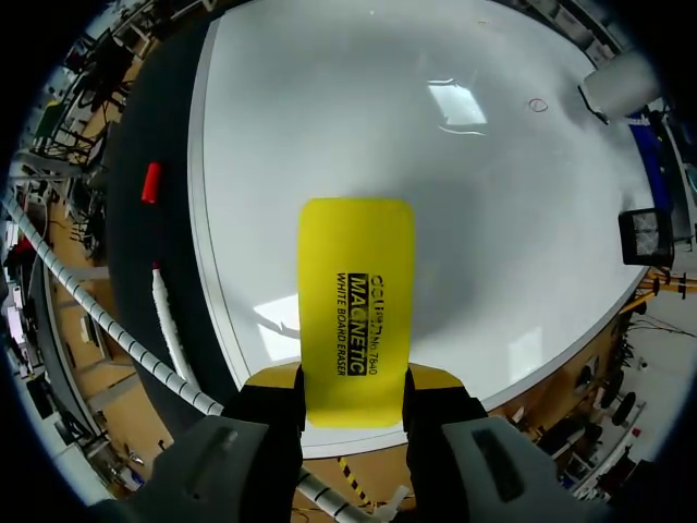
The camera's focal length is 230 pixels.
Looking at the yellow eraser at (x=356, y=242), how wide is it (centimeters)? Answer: Looks like 4.3 centimeters.
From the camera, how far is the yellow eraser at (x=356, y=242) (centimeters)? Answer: That's 8.5 centimeters.
